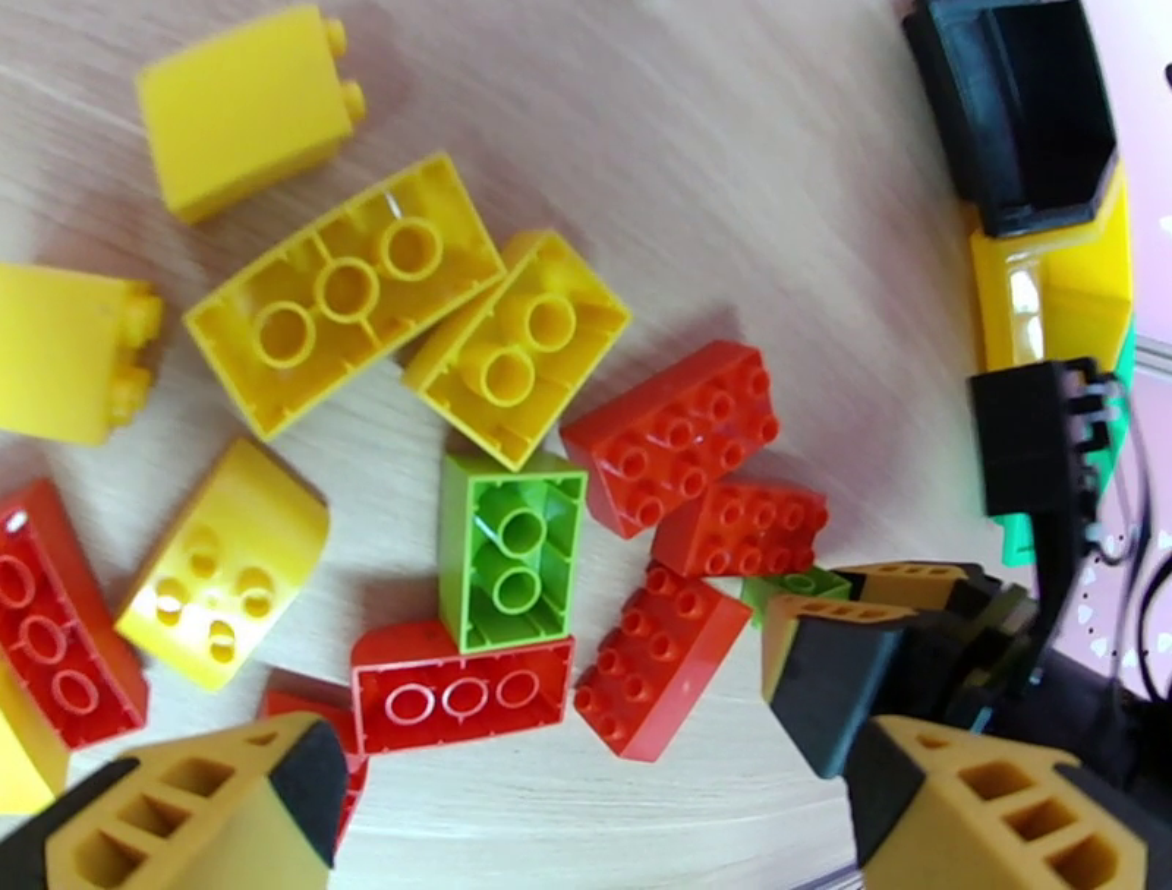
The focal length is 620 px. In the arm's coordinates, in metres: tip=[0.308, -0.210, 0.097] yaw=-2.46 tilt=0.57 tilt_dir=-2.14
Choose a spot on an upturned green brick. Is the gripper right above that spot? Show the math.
Upturned green brick: pixel (513, 549)
Where the gripper would land: (445, 576)
Error right in the image ≈ 0.016 m
Error up in the image ≈ 0.006 m
Image right, in the arm's axes = (cos(yaw), sin(yaw)) = (cos(-2.46), sin(-2.46)) = (-0.777, -0.630)
Image up, in the arm's axes = (-sin(yaw), cos(yaw)) = (0.630, -0.777)
Move = error right × image right + error up × image up = 0.016 × (-0.777, -0.630) + 0.006 × (0.630, -0.777) = (-0.009, -0.015) m
Goal = tip + move = (0.308, -0.210) + (-0.009, -0.015) = (0.299, -0.225) m
Distance to move = √((-0.009)² + (-0.015)²) = 0.017 m
Lined up (within 0.02 m)? 0.017 < 0.02, so yes
